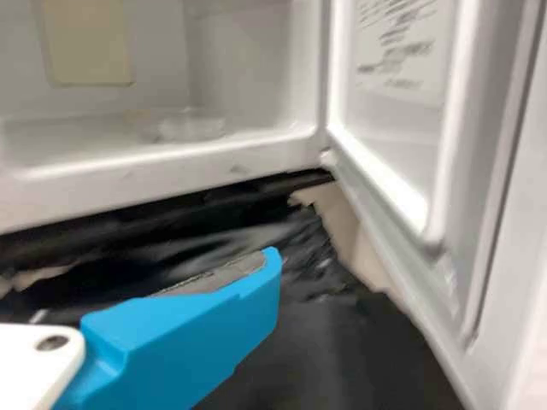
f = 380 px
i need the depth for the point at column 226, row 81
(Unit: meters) About 0.464 meters.
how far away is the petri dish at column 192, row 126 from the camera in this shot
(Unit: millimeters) About 330 millimeters.
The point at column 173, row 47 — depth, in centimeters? About 49.9 centimeters.
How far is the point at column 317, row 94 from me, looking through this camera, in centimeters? About 36.9 centimeters.
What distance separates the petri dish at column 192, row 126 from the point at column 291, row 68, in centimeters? About 12.4 centimeters.
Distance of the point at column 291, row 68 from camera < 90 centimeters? Yes.
